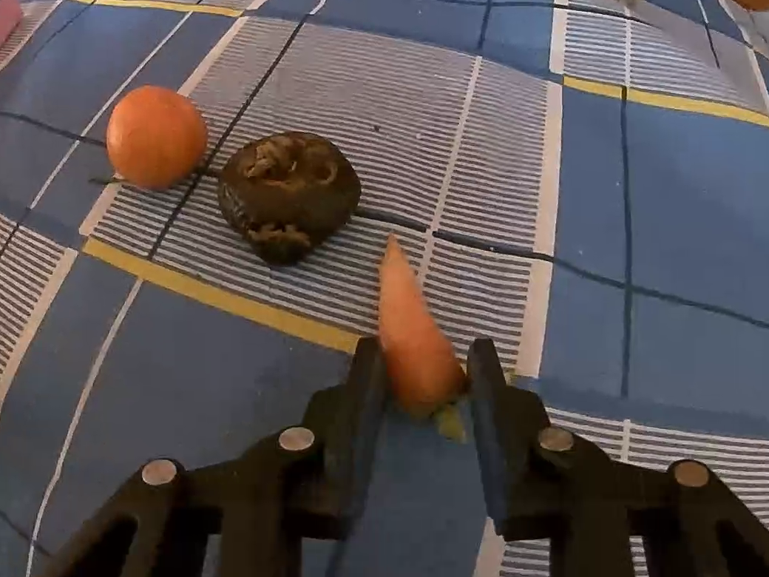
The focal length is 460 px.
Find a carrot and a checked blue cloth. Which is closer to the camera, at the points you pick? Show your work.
Carrot: pixel (412, 329), depth ≈ 12.6 cm
Checked blue cloth: pixel (693, 196), depth ≈ 18.3 cm
Comparison: 12.6 < 18.3
Closer: carrot
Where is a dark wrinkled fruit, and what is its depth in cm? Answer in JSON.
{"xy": [287, 196], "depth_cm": 13.4}
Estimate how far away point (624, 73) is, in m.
0.209
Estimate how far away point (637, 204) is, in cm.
17.6
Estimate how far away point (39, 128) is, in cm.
16.5
